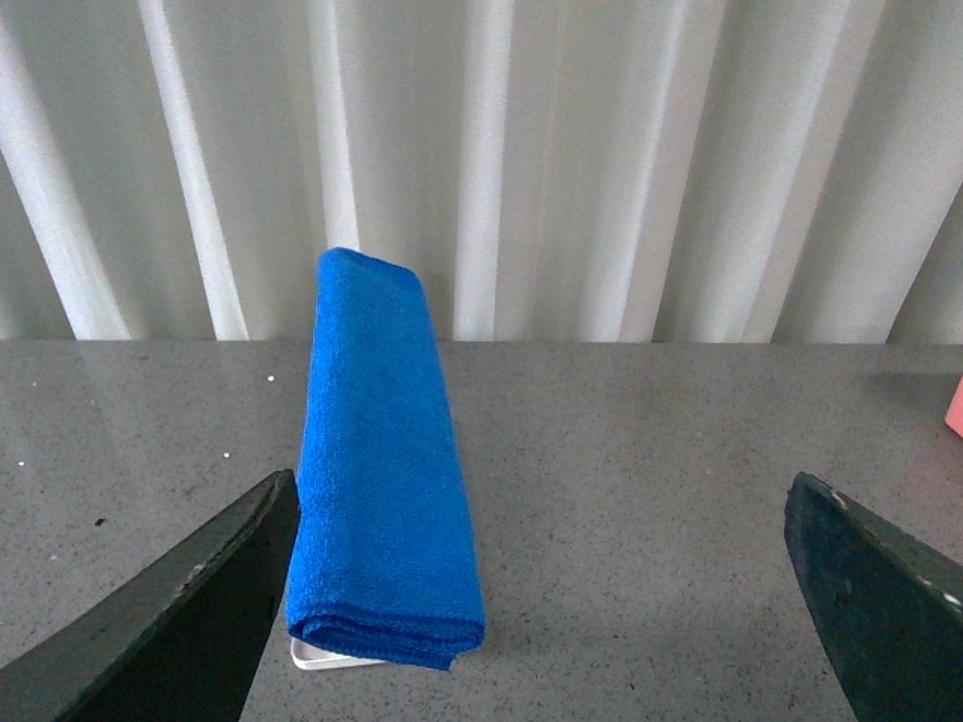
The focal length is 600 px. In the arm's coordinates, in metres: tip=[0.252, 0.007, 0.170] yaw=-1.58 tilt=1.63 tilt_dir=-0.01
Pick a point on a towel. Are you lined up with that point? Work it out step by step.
Towel: at (384, 453)
Where the gripper would land if it went straight down: below the picture
Error right in the picture ≈ -0.059 m
Error up in the picture ≈ 0.201 m
Picture right, in the arm's axes = (cos(yaw), sin(yaw)) = (cos(-1.58), sin(-1.58)) = (-0.009, -1.000)
Picture up, in the arm's axes = (-sin(yaw), cos(yaw)) = (1.000, -0.009)
Move = error right × picture right + error up × picture up = -0.059 × (-0.009, -1.000) + 0.201 × (1.000, -0.009) = (0.202, 0.057) m
Target = tip + move = (0.252, 0.007) + (0.202, 0.057) = (0.454, 0.064) m
Distance to move = √(0.202² + 0.057²) = 0.210 m
Lined up (within 0.02 m)? 0.210 ≥ 0.02, so no
